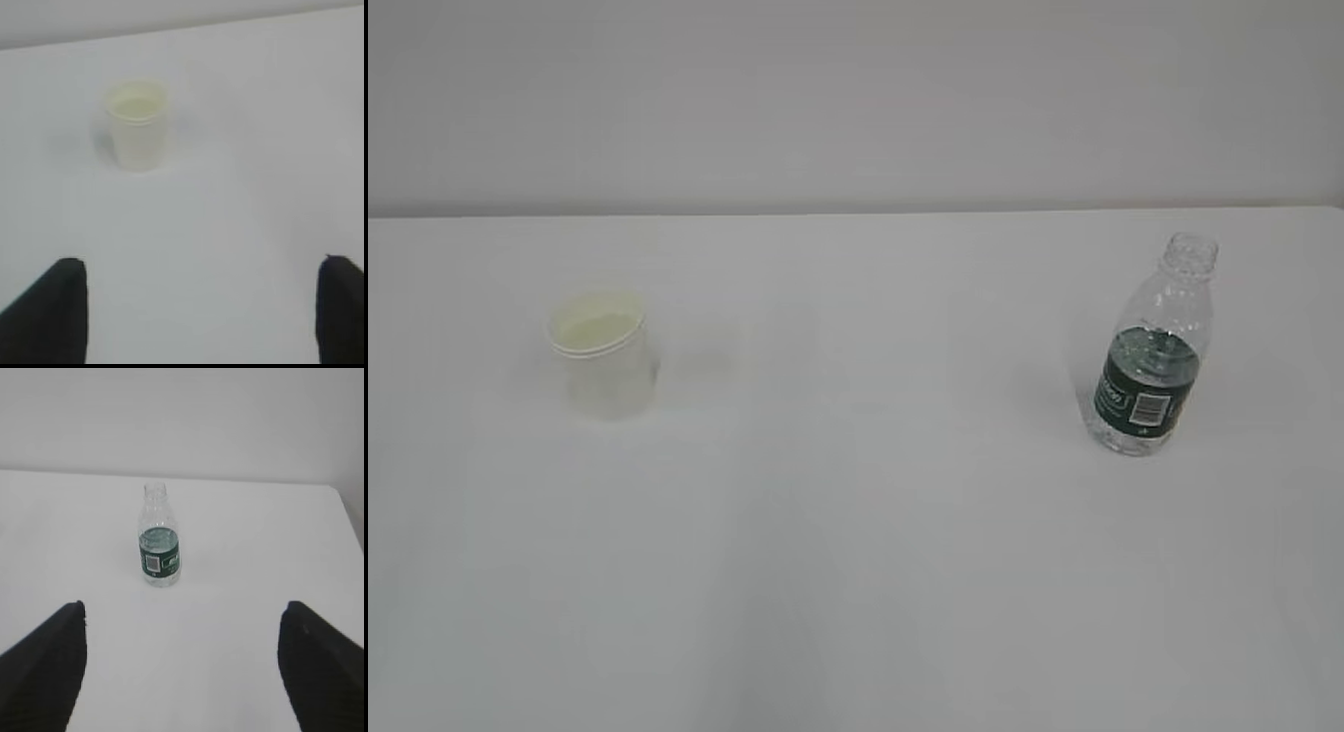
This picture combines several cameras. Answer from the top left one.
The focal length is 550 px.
Is pixel 233,114 nearer to the camera than the table seen at 280,241, or the other way round? the table seen at 280,241
Is pixel 88,162 nearer to the camera than pixel 184,359, or the other way round? pixel 184,359
Is pixel 54,27 nearer to the camera than pixel 320,146, or the other way round? pixel 320,146
Is pixel 300,314 nearer to the camera than pixel 13,203, or the other way round? pixel 300,314
Please give distance of pixel 13,203 from the table seen at 280,241. 11.0 inches
Pixel 300,314 and pixel 54,27: distance? 22.0 inches
Checking: how far is pixel 320,146 from pixel 184,359? 12.5 inches
